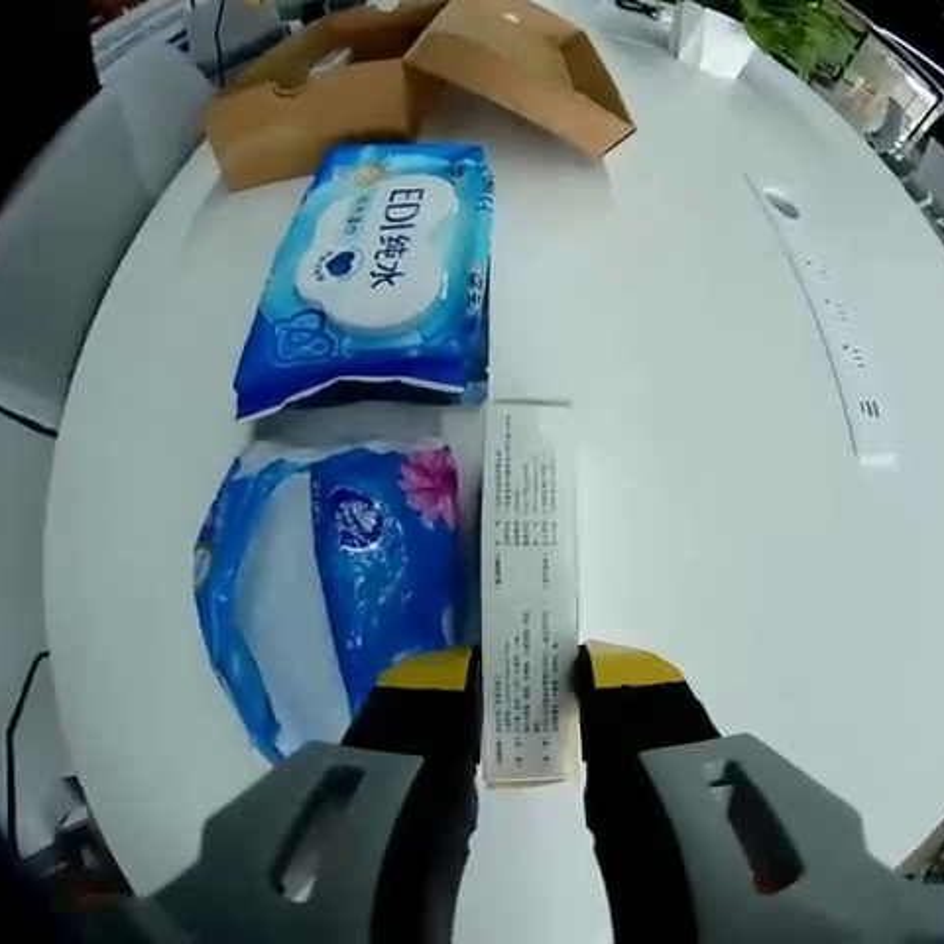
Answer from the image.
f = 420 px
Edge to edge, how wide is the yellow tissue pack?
There isn't a yellow tissue pack in this view.

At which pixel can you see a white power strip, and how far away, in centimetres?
<823, 327>, 24.1 cm

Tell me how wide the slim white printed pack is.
2.7 cm.

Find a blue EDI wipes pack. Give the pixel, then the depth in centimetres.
<372, 266>, 16.3 cm

